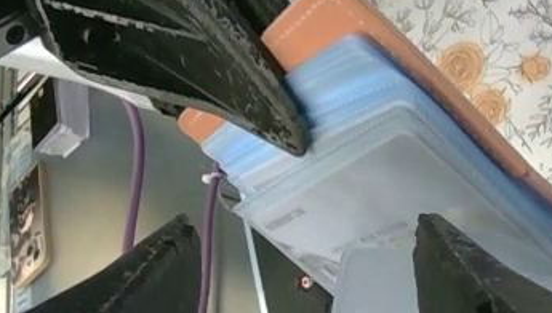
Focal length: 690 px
depth reading for the spot at pixel x=2, y=217 ... 0.905 meters
the spot at pixel x=272, y=235 z-depth ... 0.214 meters
the spot at pixel x=280, y=225 distance from viewpoint ... 0.207 meters
